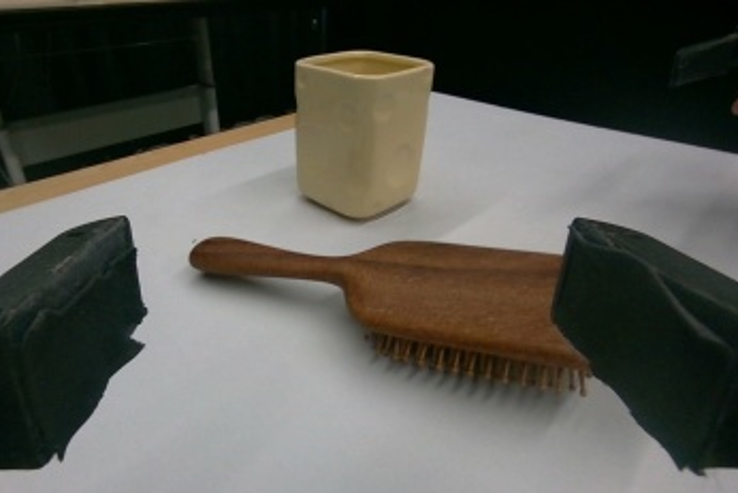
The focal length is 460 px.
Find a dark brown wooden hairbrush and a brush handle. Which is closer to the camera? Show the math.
Dark brown wooden hairbrush: pixel (448, 301), depth ~ 21.7 cm
Brush handle: pixel (229, 257), depth ~ 28.0 cm
Comparison: 21.7 < 28.0
Answer: dark brown wooden hairbrush
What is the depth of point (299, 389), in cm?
22.6
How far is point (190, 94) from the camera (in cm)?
183.6
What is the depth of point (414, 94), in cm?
33.0
